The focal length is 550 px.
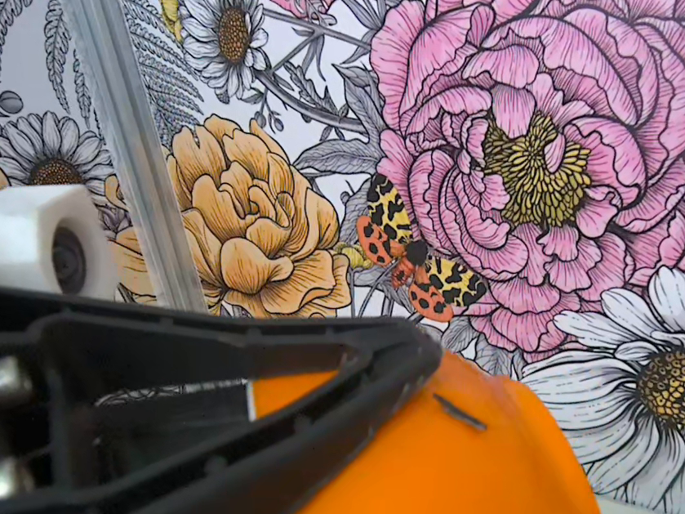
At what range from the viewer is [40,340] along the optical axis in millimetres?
95

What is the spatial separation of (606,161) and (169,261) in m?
0.56

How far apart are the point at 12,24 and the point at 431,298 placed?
486mm

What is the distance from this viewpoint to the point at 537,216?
1.531 feet

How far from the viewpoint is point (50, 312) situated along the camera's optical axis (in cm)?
10.2

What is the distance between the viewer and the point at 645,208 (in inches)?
16.06

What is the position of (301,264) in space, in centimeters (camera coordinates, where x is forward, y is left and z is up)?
(66.5, 4.1, -1.2)

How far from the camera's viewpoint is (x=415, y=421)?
0.10 meters

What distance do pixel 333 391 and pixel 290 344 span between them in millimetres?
14

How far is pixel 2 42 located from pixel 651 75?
1.991 ft

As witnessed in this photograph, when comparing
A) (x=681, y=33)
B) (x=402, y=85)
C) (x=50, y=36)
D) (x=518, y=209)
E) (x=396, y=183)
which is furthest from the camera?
(x=50, y=36)

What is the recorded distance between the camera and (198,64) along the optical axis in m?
0.65

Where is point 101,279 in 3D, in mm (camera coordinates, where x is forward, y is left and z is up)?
(178, 68, -7)

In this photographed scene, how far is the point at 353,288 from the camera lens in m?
0.63

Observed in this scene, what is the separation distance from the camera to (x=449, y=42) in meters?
0.47

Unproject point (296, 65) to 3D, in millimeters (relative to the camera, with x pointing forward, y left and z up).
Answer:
(576, 38, 172)

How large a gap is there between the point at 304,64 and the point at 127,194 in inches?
11.55

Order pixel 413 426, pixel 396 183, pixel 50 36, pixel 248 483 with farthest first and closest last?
pixel 50 36 > pixel 396 183 > pixel 413 426 > pixel 248 483

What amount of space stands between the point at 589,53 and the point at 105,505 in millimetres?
436

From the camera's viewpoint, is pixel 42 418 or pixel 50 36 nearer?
pixel 42 418

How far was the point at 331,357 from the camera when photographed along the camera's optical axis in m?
0.10

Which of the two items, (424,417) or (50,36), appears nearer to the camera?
(424,417)

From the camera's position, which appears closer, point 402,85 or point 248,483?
point 248,483
